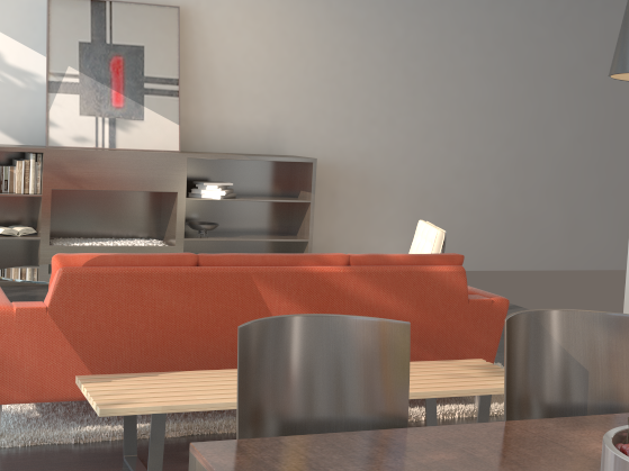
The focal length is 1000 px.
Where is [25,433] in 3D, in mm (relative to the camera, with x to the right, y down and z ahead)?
(-1286, 881, 4413)

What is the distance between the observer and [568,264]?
1132cm

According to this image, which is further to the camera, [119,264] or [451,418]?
[451,418]

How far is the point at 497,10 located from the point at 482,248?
2534 millimetres

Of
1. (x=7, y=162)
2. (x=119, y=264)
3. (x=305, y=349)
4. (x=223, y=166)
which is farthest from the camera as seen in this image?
(x=223, y=166)

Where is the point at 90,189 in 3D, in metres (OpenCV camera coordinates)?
(-1.90, -0.39, 8.37)

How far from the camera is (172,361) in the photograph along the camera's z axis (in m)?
4.54

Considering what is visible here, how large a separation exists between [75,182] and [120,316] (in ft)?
13.7

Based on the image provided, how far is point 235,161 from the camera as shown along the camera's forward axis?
9.42 m

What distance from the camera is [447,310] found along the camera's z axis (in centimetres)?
505

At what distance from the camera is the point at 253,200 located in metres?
8.99

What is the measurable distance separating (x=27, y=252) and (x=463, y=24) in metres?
5.01

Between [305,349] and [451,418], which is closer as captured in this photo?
[305,349]

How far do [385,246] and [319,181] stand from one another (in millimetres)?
1022

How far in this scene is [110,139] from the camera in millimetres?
8714

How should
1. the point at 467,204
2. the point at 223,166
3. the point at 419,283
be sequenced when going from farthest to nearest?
the point at 467,204 → the point at 223,166 → the point at 419,283

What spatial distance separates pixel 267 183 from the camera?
9.58m

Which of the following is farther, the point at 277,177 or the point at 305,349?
the point at 277,177

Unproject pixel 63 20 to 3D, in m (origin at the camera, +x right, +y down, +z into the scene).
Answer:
(-2.21, -1.89, 8.59)

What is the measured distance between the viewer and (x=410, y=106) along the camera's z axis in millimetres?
10274

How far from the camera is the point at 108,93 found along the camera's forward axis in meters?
8.72

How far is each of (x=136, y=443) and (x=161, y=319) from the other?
55 centimetres

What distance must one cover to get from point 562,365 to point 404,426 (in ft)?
1.95
